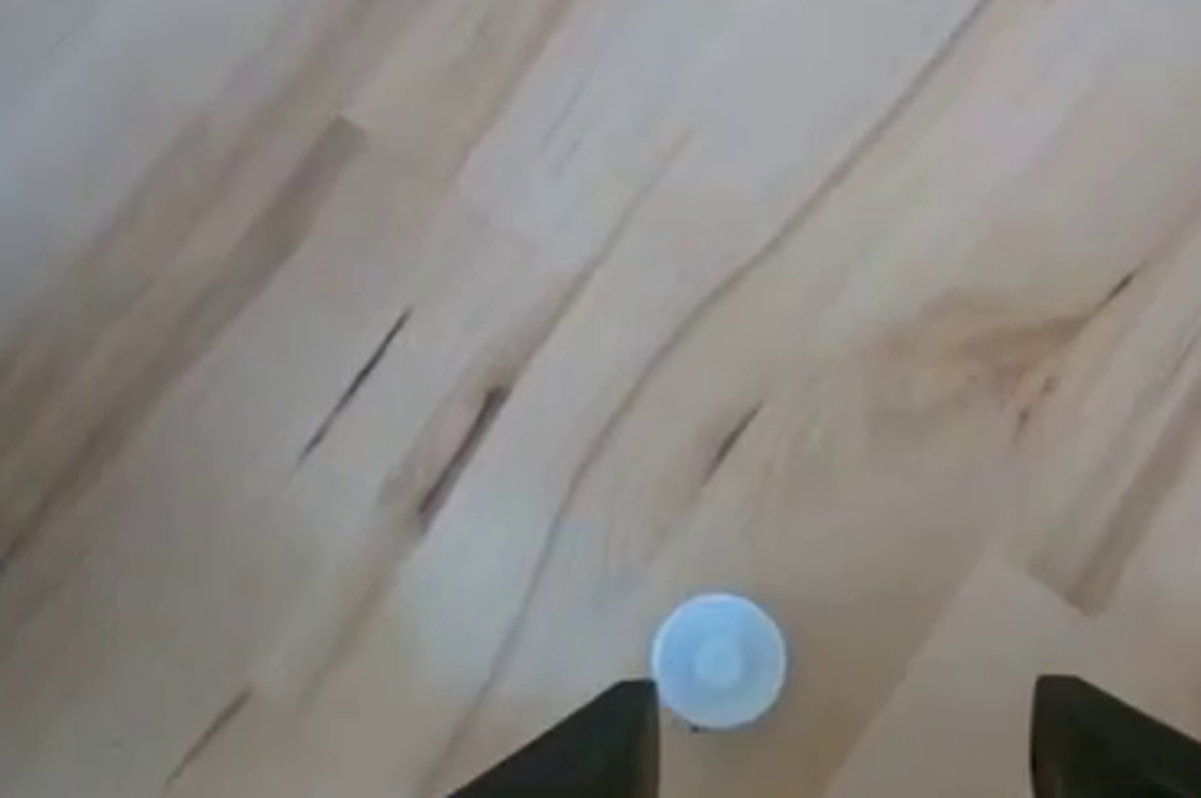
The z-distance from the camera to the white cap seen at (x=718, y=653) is 16.9 cm.
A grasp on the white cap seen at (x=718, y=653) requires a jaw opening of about 2.1 cm.
